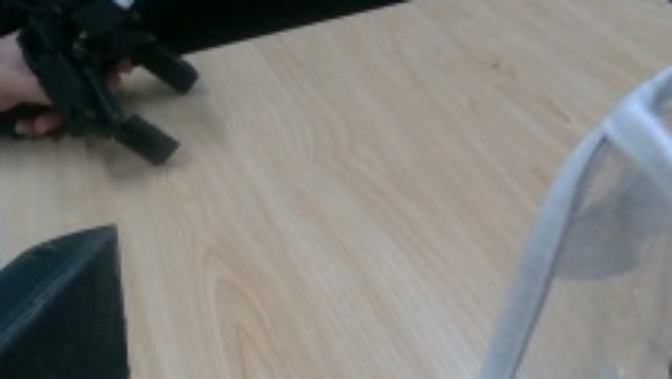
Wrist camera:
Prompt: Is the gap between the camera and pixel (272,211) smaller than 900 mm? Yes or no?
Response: yes

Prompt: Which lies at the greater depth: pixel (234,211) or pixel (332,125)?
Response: pixel (332,125)

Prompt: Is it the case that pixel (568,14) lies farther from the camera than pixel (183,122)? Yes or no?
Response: yes

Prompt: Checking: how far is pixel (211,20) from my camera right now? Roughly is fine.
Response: 718 mm

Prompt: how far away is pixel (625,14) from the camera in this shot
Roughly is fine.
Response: 641 mm

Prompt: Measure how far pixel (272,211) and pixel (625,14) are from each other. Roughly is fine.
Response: 397 mm

